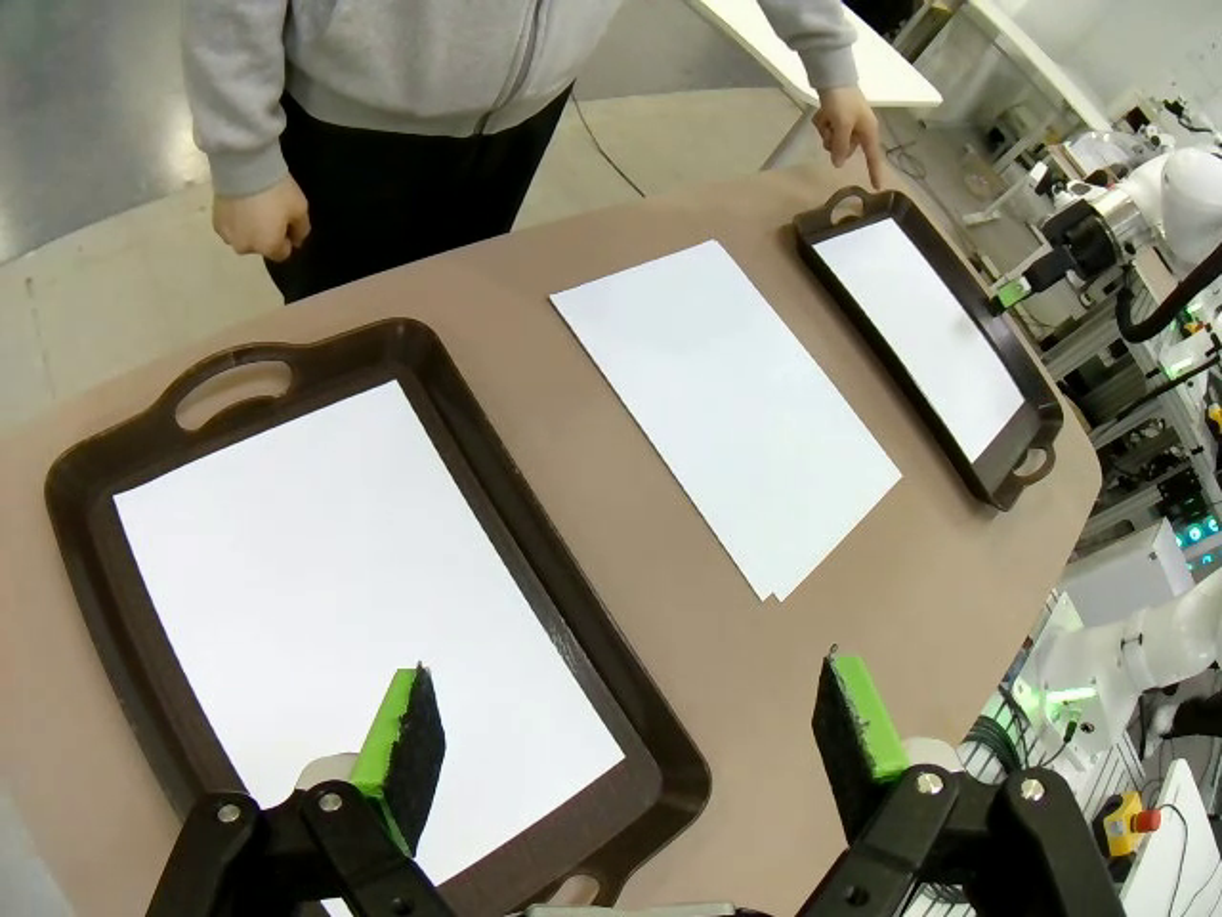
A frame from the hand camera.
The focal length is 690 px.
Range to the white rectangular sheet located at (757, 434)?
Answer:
The depth is 57.5 centimeters.
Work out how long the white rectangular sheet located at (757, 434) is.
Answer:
It's about 29.9 centimeters long.
